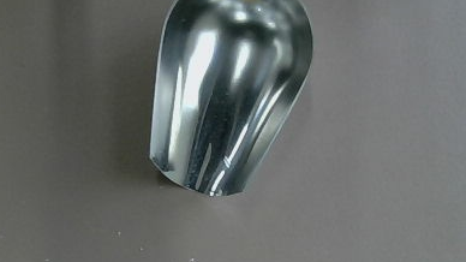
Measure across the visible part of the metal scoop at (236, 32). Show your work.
Actual span ≈ 9.2 cm
Opposite edges: (163, 24), (311, 41)
Span in pixels = √((311 - 163)² + (41 - 24)²) = 149 px
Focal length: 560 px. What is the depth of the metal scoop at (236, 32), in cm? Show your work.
Depth = focal length × actual span / span in pixels = 560 × 9.2 / 149 = 34.6 cm
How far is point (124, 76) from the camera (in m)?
0.394
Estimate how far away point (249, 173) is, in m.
0.364
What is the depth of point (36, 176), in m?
0.392
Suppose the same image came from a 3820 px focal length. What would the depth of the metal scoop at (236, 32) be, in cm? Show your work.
Depth = focal length × actual span / span in pixels = 3820 × 9.2 / 149 = 235.9 cm
